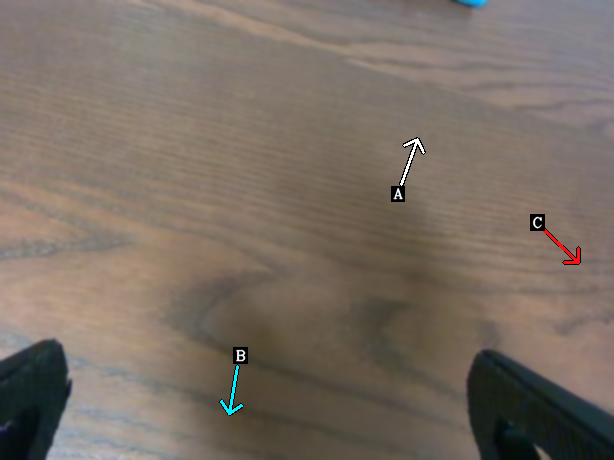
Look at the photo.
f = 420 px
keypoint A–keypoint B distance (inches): 8.6
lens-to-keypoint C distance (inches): 11.7
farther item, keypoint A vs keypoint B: keypoint A
